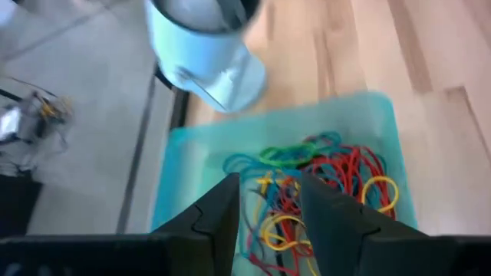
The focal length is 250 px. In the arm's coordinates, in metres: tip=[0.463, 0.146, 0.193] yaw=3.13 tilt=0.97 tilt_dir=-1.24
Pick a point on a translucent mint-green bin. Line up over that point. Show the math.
Translucent mint-green bin: at (357, 115)
Going straight down, the gripper lands at: (338, 241)
Error right in the image ≈ 0.046 m
Error up in the image ≈ 0.107 m
Image right, in the arm's axes = (cos(yaw), sin(yaw)) = (cos(3.13), sin(3.13)) = (-1.000, 0.012)
Image up, in the arm's axes = (-sin(yaw), cos(yaw)) = (-0.012, -1.000)
Move = error right × image right + error up × image up = 0.046 × (-1.000, 0.012) + 0.107 × (-0.012, -1.000) = (-0.047, -0.106) m
New position = tip + move = (0.463, 0.146) + (-0.047, -0.106) = (0.416, 0.040) m
Distance to move = √((-0.047)² + (-0.106)²) = 0.116 m
Lined up to begin with (within 0.02 m)? 0.116 ≥ 0.02, so no
